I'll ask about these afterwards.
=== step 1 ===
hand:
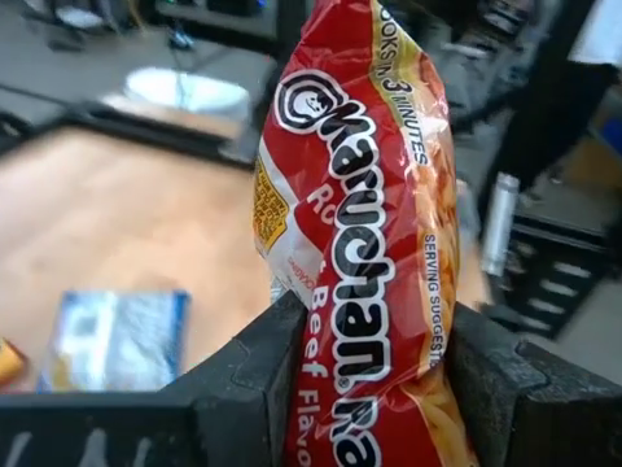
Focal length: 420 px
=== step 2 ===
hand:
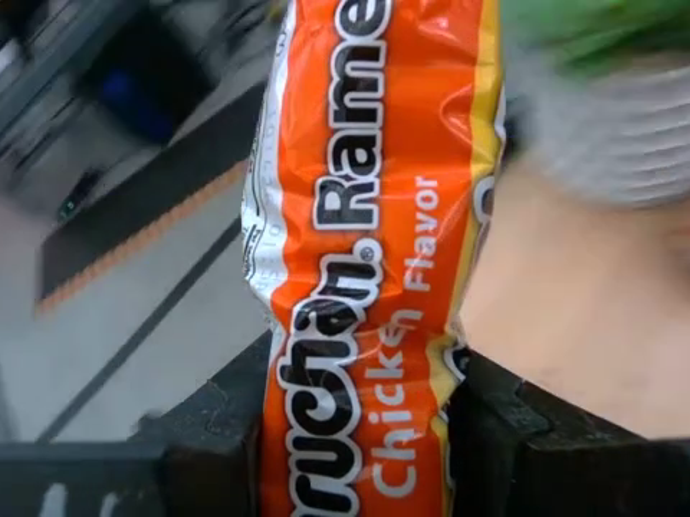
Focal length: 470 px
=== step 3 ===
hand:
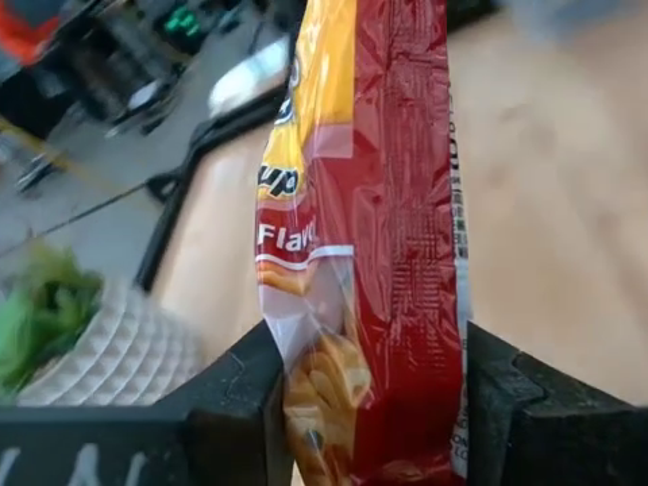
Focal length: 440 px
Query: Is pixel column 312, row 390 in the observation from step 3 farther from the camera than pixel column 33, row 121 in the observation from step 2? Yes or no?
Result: No
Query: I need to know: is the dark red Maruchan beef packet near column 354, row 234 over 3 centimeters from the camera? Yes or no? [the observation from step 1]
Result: Yes
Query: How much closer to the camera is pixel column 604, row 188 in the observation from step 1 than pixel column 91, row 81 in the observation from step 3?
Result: 104.4 centimeters
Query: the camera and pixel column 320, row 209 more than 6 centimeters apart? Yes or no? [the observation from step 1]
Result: Yes
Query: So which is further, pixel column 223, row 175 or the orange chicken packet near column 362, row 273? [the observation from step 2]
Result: Pixel column 223, row 175
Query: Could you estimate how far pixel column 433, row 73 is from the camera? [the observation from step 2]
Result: 7.1 centimeters
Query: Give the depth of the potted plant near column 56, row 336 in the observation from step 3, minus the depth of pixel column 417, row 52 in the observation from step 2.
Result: 26.6 centimeters
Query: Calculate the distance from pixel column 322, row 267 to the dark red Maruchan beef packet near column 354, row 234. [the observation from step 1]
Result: 0.9 centimeters
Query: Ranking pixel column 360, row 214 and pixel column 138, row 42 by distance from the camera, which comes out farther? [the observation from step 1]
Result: Pixel column 138, row 42
